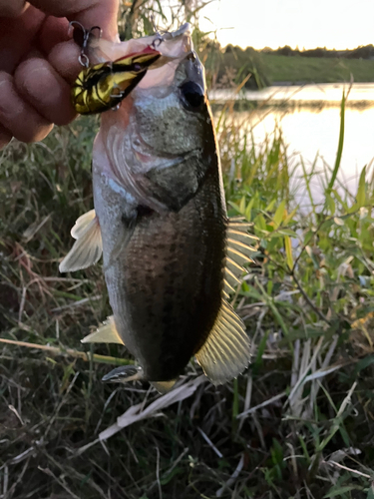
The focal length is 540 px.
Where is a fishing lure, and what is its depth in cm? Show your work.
Position in the image: (107, 76)
Opposite edges: (72, 99), (153, 47)
Size in the image = √((153 − 72)² + (99 − 47)²) = 96 px
Real size ≈ 4.3 cm
Depth = focal length × real size ÷ size in the image = 540 × 4.3 ÷ 96 = 24.2 cm
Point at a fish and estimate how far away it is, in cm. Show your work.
Position in the image: (165, 225)
Opposite edges: (150, 39), (174, 383)
Size in the image = √((174 − 150)² + (383 − 39)²) = 345 px
Real size ≈ 17.8 cm
Depth = focal length × real size ÷ size in the image = 540 × 17.8 ÷ 345 = 27.9 cm
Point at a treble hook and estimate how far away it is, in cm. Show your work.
Position in the image: (83, 40)
Opposite edges: (79, 22), (85, 67)
Size in the image = √((85 − 79)² + (67 − 22)²) = 45 px
Real size ≈ 2.3 cm
Depth = focal length × real size ÷ size in the image = 540 × 2.3 ÷ 45 = 27.6 cm
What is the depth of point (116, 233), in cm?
27.4
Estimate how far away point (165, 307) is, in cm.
28.5
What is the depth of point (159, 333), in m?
0.289
